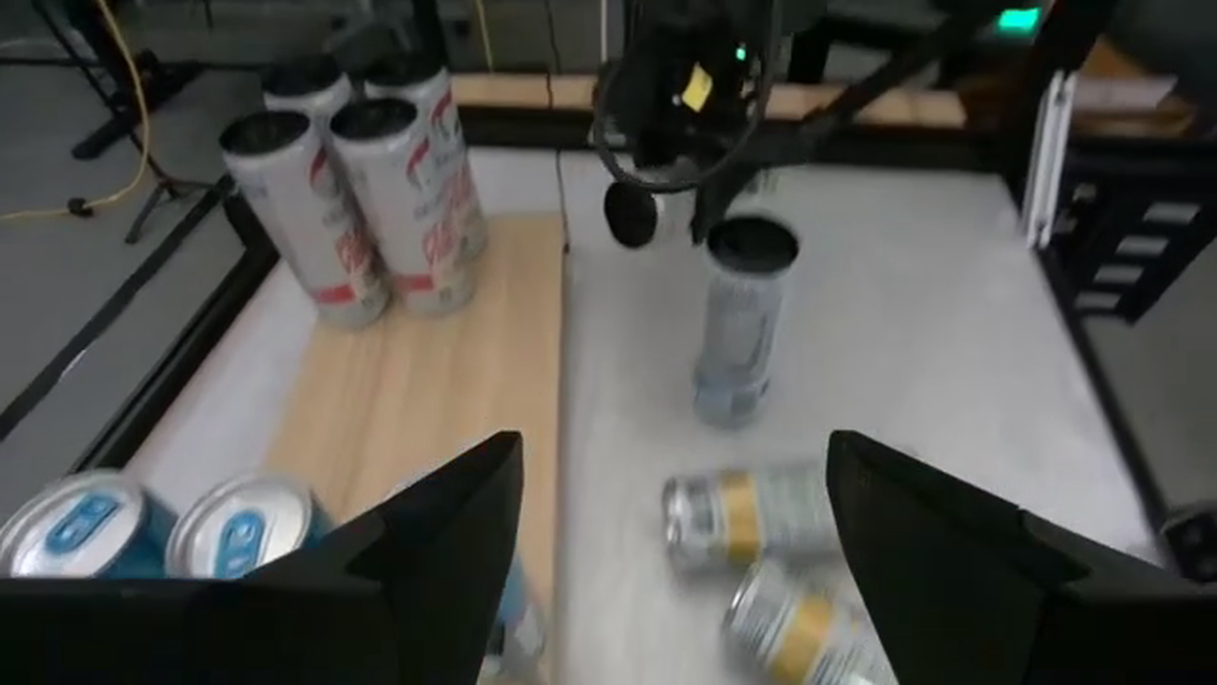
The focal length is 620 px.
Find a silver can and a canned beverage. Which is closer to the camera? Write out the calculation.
Silver can: at (407, 77), depth: about 41.2 cm
Canned beverage: at (383, 143), depth: about 36.4 cm
Depths: 36.4 < 41.2
Closer: canned beverage
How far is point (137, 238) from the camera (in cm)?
194.1
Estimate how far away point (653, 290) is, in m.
0.553
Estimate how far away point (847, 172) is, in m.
0.656
